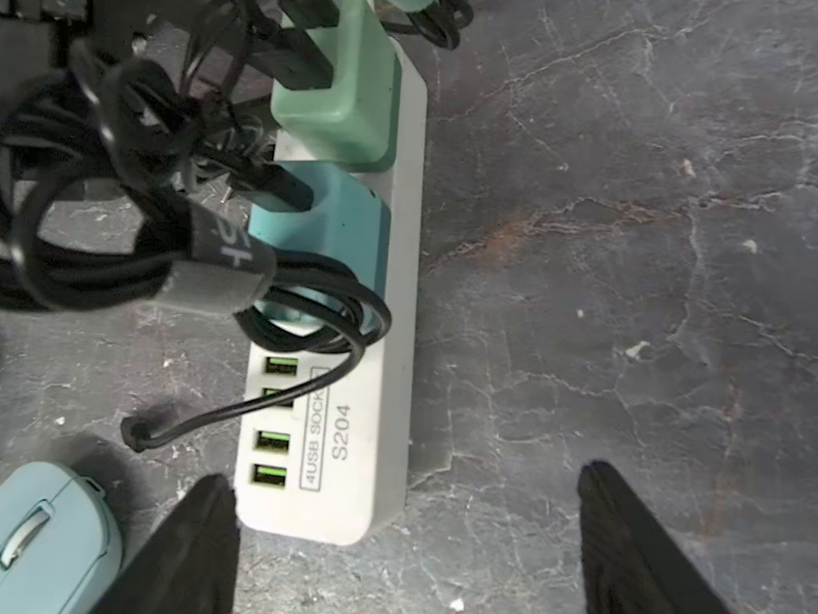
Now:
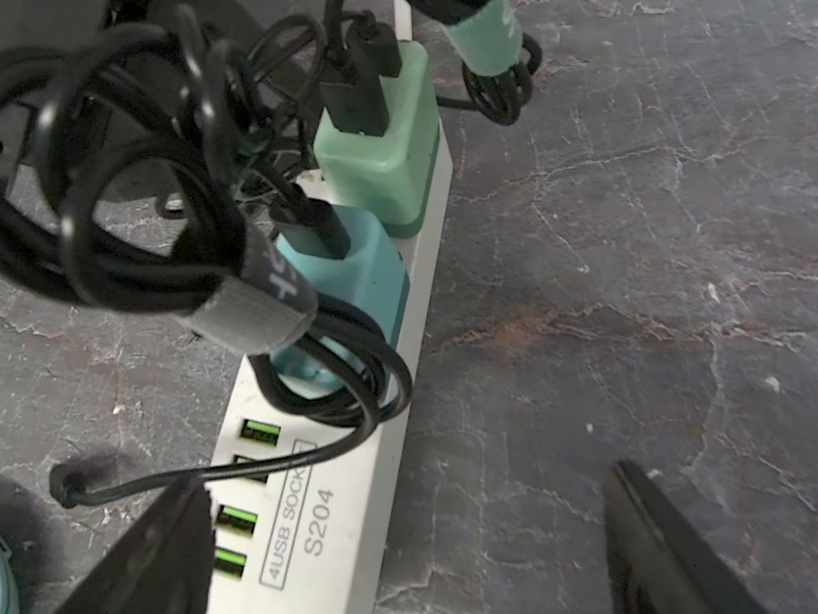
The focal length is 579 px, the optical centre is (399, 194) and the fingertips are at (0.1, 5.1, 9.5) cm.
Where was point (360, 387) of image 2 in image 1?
[340, 322]
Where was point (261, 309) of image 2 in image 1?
[219, 279]
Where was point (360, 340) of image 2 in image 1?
[329, 283]
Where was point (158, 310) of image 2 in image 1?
[123, 301]
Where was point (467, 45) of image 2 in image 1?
out of view
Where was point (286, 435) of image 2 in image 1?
[303, 364]
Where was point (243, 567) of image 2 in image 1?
[285, 477]
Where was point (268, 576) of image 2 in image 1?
[306, 482]
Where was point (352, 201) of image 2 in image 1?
[318, 151]
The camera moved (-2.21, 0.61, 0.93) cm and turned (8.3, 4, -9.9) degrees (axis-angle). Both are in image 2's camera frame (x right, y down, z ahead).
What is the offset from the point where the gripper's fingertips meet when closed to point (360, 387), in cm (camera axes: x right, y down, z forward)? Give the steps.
Match in image 1: (340, 322)
Lens distortion: small
With the camera's turn undone = (340, 322) rotated by (-8.3, -4, 9.9) degrees = (266, 399)
Shift in x = 266 − 360 = -94 px
Pixels from centre = 266 − 399 = -133 px
Depth = (focal length × move right − pixels from centre × move ahead) / shift = (579 × (-2.21) − (-133) × 0.93) / (-94) = (-1279.59 − (-123.69)) / (-94) = -1155.9 / (-94) = 12.3 cm
Right of the camera ≈ -0.8 cm
Down from the camera ≈ 3.8 cm
Offset = (right, down, depth) − fingertips = (-0.8, 3.8, 12.3) − (0.1, 5.1, 9.5) = (-0.9, -1.3, 2.8) cm
Between the fingers? no
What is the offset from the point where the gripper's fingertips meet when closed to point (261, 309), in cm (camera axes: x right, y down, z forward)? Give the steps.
Match in image 1: (219, 279)
Lens distortion: small
With the camera's turn undone = (219, 279) rotated by (-8.3, -4, 9.9) degrees = (148, 332)
Shift in x = 148 − 261 = -113 px
Pixels from centre = 148 − 399 = -251 px
Depth = (focal length × move right − pixels from centre × move ahead) / shift = (579 × (-2.21) − (-251) × 0.93) / (-113) = (-1279.59 − (-233.43)) / (-113) = -1046.16 / (-113) = 9.3 cm
Right of the camera = (x − centre x) × depth / focal length = (261 − 399) × 9.3 / 579 = -2.2 cm
Down from the camera = (y − centre y) × depth / focal length = (309 − 194) × 9.3 / 579 = 1.8 cm
Offset = (right, down, depth) − fingertips = (-2.2, 1.8, 9.3) − (0.1, 5.1, 9.5) = (-2.3, -3.3, -0.2) cm
Between the fingers? no
